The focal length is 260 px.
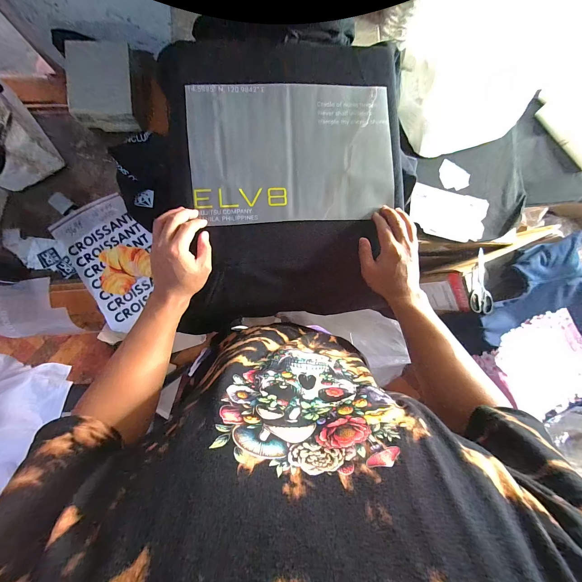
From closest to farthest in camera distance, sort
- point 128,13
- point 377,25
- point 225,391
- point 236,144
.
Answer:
point 225,391
point 236,144
point 377,25
point 128,13

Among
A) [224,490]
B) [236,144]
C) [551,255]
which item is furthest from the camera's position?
[551,255]

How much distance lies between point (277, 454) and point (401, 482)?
0.081 meters

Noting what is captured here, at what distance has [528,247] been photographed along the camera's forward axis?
753 millimetres

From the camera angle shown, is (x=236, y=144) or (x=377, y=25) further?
(x=377, y=25)

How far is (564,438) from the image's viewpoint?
98.0cm

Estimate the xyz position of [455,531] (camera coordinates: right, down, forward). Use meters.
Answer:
(0.088, 0.129, 0.142)

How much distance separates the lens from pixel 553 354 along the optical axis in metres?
0.781

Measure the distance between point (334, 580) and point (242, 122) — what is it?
0.542m

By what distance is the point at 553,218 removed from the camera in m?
1.174

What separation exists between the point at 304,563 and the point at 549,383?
0.971 m

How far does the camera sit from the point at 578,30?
40.95 inches

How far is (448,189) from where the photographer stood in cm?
77.2

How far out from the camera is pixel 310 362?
32.7cm

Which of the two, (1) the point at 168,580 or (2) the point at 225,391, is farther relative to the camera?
(2) the point at 225,391

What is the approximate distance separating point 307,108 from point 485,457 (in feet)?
1.722

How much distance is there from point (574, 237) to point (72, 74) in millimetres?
1334

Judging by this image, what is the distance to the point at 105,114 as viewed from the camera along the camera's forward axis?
25.35 inches

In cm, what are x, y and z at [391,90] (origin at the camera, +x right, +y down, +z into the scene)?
(18.6, -37.2, 49.1)

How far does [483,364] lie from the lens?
75.4cm

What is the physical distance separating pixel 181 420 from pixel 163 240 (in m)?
0.264

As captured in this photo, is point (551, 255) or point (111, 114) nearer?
point (111, 114)

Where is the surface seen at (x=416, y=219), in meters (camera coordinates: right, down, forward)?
(0.349, -0.198, 0.735)
